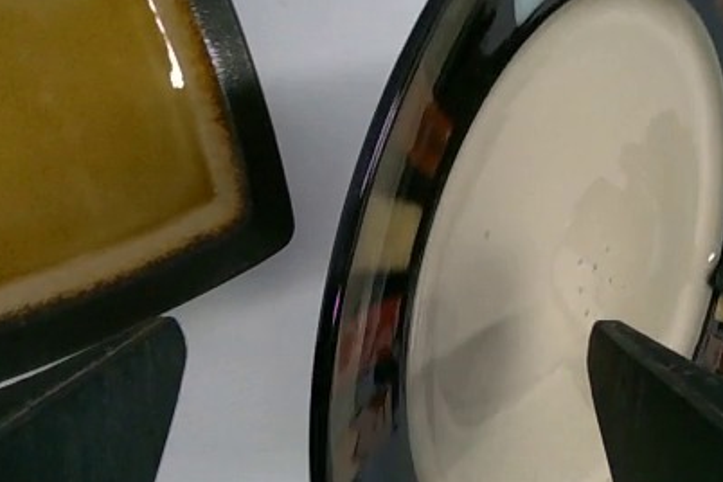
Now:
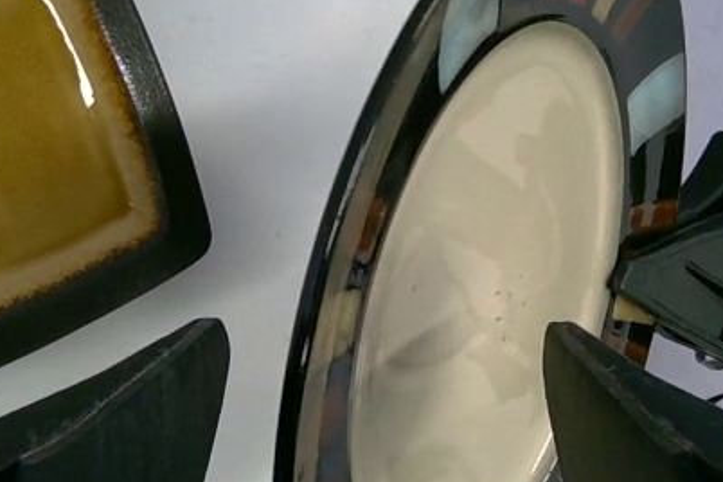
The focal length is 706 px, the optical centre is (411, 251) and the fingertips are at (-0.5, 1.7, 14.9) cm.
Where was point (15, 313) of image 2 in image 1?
[96, 297]
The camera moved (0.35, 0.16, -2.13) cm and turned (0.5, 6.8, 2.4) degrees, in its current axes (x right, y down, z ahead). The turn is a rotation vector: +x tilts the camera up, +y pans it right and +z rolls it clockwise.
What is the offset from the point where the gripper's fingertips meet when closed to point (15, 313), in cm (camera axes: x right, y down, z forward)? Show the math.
Match in image 1: (96, 297)
Lens distortion: small, but there's too little parallax to triangulate reliably
Depth by eye ≈ 32.1 cm
Right of the camera ≈ -18.2 cm
Down from the camera ≈ 2.9 cm
Offset = (right, down, depth) - fingertips = (-18.2, 2.9, 32.1) - (-0.5, 1.7, 14.9) = (-17.7, 1.2, 17.2) cm
Between the fingers? no
